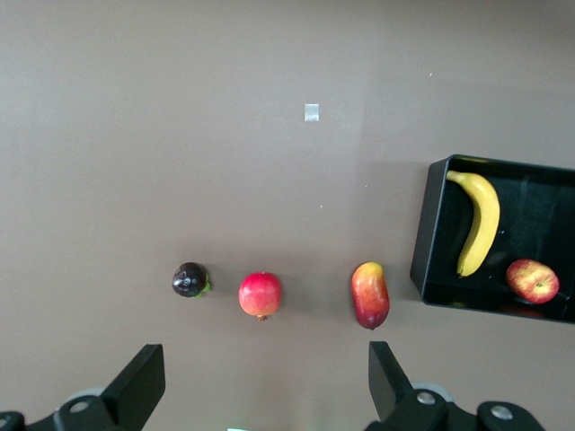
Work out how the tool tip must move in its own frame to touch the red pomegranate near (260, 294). 4.3 centimetres left, 10.7 centimetres down and 43.1 centimetres forward
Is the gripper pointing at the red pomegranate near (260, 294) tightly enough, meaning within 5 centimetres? No
